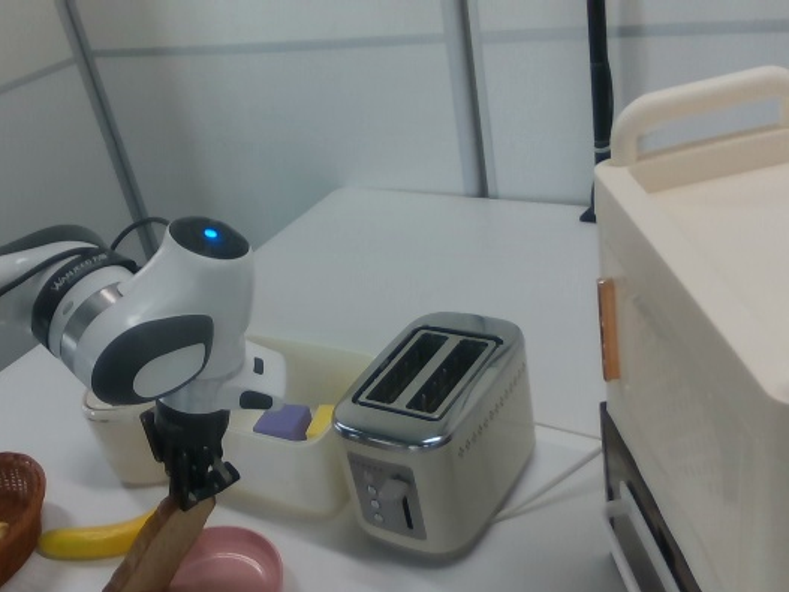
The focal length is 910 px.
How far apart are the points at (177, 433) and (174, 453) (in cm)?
7.3
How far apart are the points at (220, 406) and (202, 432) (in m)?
0.04
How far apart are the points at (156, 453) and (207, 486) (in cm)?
8.4
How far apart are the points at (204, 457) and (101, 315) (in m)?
0.24
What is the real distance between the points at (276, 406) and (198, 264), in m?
0.18
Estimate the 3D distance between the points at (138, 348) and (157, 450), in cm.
27.9
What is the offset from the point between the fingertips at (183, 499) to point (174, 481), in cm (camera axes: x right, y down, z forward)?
-0.6, -2.3, -2.4
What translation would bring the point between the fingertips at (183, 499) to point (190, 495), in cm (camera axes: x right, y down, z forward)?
1.3, -1.0, -3.3
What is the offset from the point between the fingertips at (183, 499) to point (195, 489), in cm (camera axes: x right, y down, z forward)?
1.9, -1.8, -4.7
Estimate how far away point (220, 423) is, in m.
0.89
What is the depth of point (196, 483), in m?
0.96
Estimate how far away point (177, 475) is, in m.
0.98
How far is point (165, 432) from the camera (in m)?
0.89
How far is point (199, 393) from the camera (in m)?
0.83
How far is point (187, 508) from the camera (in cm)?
99.0
